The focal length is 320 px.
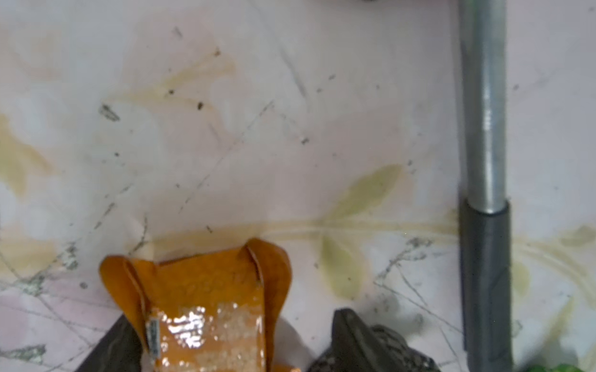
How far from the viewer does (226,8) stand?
0.073 meters

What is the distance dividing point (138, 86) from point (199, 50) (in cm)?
1.7

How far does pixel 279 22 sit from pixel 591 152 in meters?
0.126

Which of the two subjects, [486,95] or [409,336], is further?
[409,336]

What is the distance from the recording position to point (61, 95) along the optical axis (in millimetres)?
67

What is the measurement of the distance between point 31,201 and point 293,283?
3.28 inches

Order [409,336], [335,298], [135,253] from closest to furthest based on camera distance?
[135,253] → [335,298] → [409,336]

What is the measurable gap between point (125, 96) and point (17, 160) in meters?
0.031

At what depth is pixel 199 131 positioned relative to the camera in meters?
0.082

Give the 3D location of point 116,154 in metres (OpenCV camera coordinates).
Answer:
(-0.048, -0.008, 0.077)

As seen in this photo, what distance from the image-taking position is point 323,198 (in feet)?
0.345

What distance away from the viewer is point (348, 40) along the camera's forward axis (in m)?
0.087

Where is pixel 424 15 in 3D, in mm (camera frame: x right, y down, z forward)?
(34, -44, 92)

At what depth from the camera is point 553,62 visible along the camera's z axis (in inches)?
4.51

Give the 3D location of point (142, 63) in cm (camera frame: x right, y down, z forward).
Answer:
(-3.8, -2.8, 7.1)

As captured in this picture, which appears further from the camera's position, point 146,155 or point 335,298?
point 335,298

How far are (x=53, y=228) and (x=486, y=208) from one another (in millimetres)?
128

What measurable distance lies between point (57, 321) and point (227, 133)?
75 mm

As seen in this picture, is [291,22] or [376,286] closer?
[291,22]

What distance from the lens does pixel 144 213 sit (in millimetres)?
86

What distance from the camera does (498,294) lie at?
13.1cm

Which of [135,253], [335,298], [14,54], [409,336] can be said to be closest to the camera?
[14,54]

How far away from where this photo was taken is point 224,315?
0.287 ft
